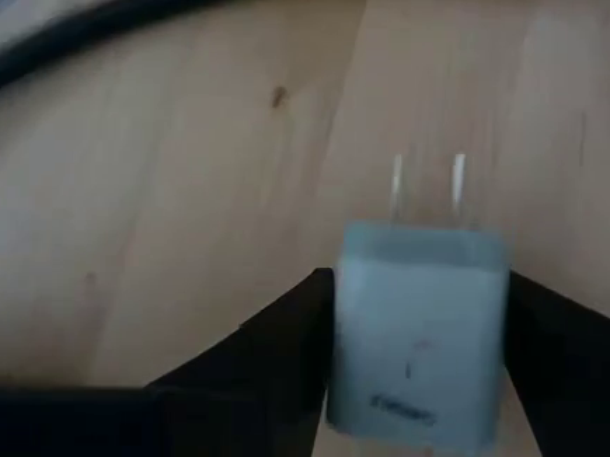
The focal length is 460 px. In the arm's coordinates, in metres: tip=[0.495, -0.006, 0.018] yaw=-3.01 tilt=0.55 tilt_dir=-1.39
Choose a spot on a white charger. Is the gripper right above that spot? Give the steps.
White charger: at (418, 331)
Going straight down, the gripper lands at: (411, 288)
Gap right in the picture ≈ -0.001 m
Gap up in the picture ≈ -0.008 m
Picture right, in the arm's axes = (cos(yaw), sin(yaw)) = (cos(-3.01), sin(-3.01)) = (-0.991, -0.131)
Picture up, in the arm's axes = (-sin(yaw), cos(yaw)) = (0.131, -0.991)
Move = gap right · picture right + gap up · picture up = -0.001 · (-0.991, -0.131) + (-0.008) · (0.131, -0.991) = (0.000, 0.008) m
Target = tip + move = (0.495, -0.006) + (0.000, 0.008) = (0.495, 0.002) m
Length of the move = √(0.000² + 0.008²) = 0.008 m
Lined up (within 0.02 m)? 0.008 < 0.02, so yes
